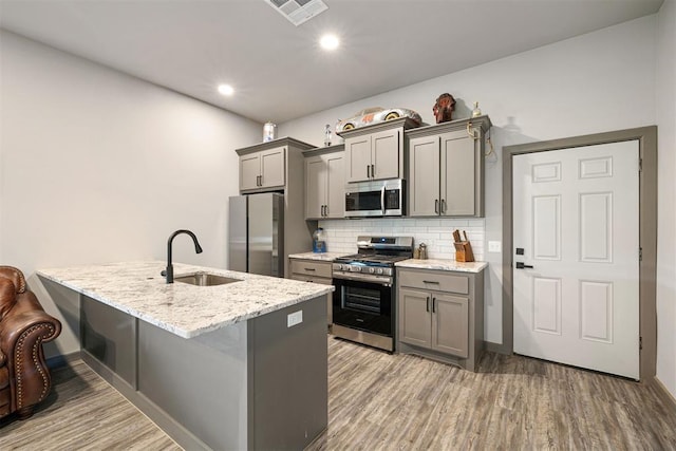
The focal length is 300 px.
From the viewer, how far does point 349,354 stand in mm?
3057

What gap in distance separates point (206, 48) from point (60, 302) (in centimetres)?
279

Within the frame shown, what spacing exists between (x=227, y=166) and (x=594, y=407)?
4.63 meters

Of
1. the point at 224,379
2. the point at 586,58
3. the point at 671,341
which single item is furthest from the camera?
the point at 586,58

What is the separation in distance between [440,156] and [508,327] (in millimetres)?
1854

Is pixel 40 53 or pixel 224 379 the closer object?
pixel 224 379

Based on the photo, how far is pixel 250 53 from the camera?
2.90 meters

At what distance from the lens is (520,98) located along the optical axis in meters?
2.95

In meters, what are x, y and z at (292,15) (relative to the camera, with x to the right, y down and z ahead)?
(-0.37, -1.69, 2.38)

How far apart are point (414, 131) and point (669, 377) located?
283 centimetres

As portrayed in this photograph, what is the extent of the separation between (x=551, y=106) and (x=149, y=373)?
4.01 metres

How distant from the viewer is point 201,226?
397 centimetres

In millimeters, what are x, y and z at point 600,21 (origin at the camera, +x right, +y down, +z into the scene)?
(2191, -1702, 2480)

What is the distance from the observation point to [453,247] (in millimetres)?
3264

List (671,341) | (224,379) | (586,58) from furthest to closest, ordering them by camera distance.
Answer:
(586,58)
(671,341)
(224,379)

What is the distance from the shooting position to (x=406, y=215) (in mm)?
3326

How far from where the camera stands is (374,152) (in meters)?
3.43

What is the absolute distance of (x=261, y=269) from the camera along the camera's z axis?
3881mm

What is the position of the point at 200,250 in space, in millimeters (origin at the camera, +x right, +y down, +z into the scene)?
(-984, 181, 2121)

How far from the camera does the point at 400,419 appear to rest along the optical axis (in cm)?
201

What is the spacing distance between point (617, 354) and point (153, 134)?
5.13m

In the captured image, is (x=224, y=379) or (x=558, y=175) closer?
(x=224, y=379)

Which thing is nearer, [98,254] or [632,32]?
[632,32]
